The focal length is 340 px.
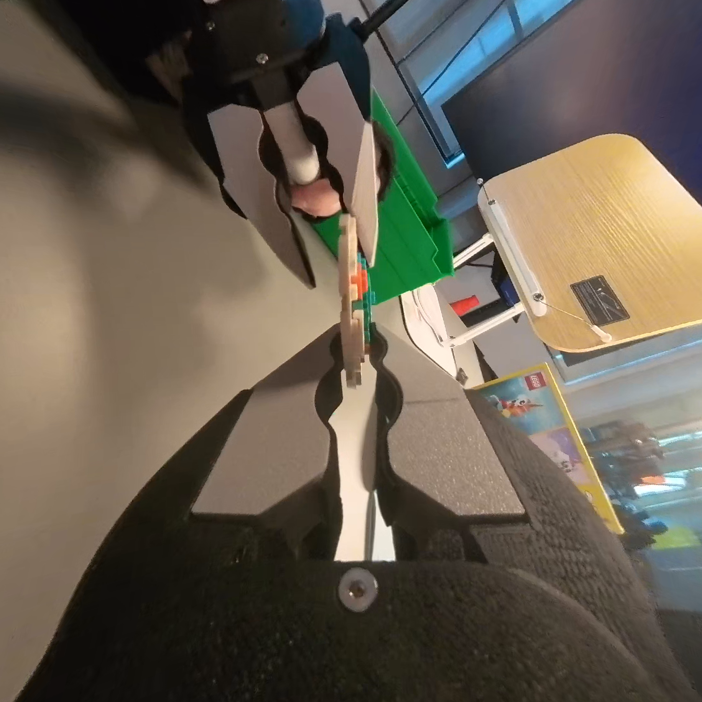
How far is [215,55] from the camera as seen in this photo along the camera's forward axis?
17.1cm

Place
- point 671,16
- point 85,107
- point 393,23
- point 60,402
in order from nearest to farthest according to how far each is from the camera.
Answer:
1. point 60,402
2. point 85,107
3. point 671,16
4. point 393,23

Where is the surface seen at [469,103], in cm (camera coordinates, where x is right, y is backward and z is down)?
(40.3, -114.2, -83.3)

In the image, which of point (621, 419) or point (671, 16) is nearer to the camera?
point (671, 16)

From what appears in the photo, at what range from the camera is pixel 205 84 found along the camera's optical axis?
0.173m

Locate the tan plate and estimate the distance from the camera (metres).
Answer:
(347, 298), 0.098 metres

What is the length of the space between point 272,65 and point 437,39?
2720 millimetres

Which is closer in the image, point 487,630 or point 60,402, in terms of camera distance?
point 487,630

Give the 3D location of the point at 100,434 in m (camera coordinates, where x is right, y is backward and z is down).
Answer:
(-0.104, -0.143, 0.035)

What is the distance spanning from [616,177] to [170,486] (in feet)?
2.145

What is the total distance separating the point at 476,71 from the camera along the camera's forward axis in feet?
7.317

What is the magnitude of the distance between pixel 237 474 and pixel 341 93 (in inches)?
6.64

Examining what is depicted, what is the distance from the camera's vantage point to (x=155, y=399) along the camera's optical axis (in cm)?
16.6

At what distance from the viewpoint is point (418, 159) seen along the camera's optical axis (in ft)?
8.392

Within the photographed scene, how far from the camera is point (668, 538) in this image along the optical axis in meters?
4.223

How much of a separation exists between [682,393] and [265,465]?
18.870ft

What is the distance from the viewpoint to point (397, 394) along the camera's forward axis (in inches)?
3.72

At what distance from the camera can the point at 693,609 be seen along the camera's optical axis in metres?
3.813
